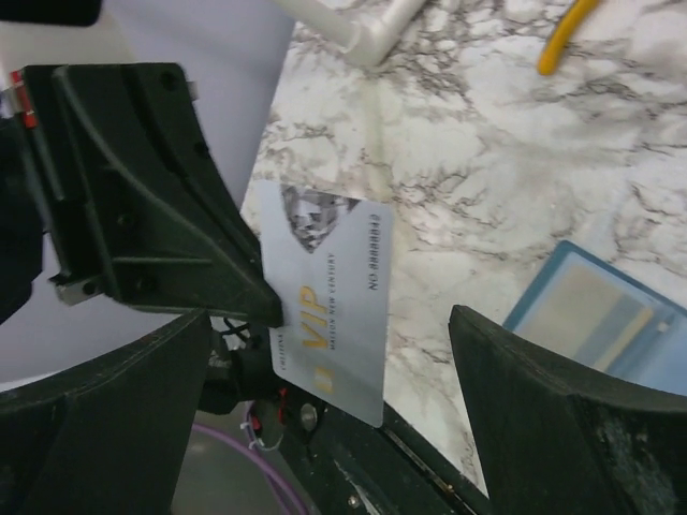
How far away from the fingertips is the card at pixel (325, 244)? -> About 2.8 centimetres
